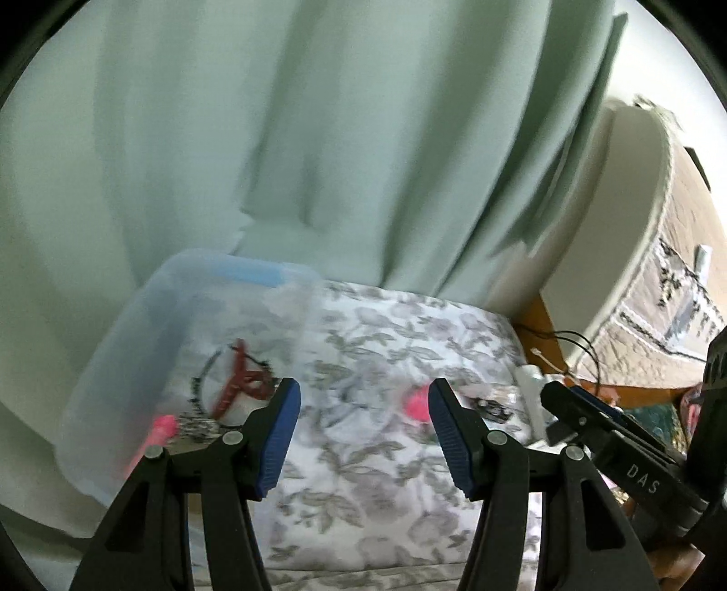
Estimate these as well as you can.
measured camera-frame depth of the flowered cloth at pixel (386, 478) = 0.306 meters
